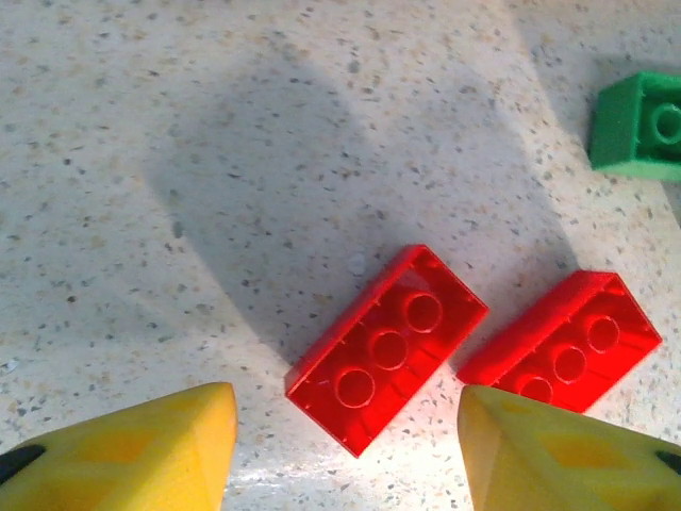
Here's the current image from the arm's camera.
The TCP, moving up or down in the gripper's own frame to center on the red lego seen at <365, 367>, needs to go 2.2 centimeters down.
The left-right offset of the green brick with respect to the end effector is 9.9 centimeters to the right.
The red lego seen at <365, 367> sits 4.3 centimeters from the gripper's fingertips.
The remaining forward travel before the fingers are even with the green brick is 8.1 centimeters.
